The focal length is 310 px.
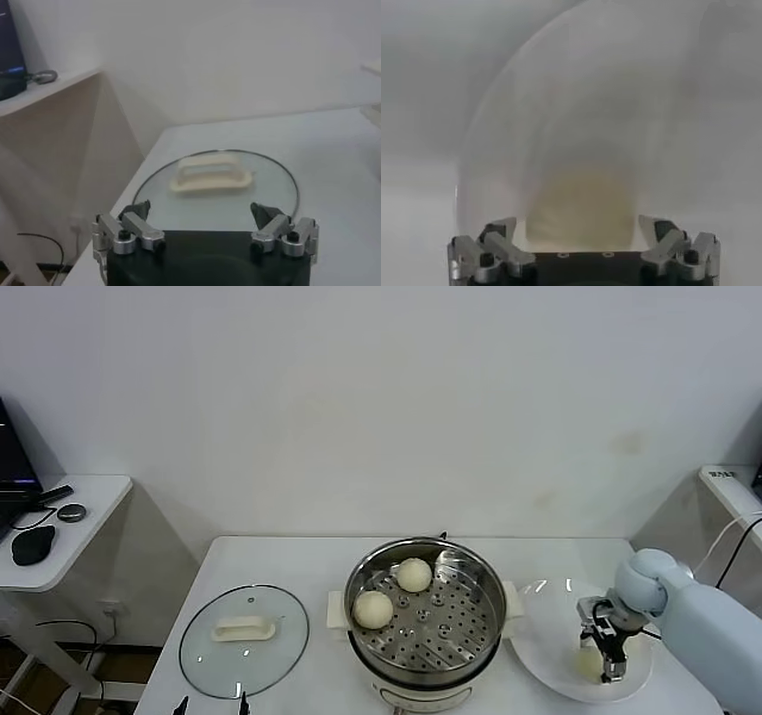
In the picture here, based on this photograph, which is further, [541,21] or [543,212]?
[543,212]

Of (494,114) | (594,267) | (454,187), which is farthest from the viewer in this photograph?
(454,187)

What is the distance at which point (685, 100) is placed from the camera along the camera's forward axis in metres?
0.227

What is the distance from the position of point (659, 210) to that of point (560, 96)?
0.115 m

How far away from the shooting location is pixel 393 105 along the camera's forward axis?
0.231 meters

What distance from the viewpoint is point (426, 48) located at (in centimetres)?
22.7

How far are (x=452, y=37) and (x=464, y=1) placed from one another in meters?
0.027

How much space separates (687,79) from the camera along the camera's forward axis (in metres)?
0.224

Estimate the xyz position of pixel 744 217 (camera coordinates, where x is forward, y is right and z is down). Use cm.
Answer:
(23.9, 13.3, 5.8)

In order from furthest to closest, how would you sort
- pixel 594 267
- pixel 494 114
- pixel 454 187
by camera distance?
pixel 454 187 > pixel 494 114 > pixel 594 267

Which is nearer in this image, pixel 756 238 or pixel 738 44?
pixel 738 44

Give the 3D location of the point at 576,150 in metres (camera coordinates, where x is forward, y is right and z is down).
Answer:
(0.231, 0.003, 0.006)

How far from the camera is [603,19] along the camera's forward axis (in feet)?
0.674

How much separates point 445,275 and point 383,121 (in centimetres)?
13.1

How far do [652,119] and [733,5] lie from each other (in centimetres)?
9.0

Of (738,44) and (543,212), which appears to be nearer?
(738,44)

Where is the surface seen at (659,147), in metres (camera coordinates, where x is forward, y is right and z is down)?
(0.232, 0.065, 0.003)

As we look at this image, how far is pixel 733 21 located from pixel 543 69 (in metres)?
0.132

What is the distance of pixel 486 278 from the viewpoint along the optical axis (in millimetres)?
137

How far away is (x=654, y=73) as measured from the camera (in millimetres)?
222

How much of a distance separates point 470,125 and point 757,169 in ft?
0.698

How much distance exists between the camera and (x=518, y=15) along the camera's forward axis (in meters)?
0.225

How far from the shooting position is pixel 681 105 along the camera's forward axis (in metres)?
0.227
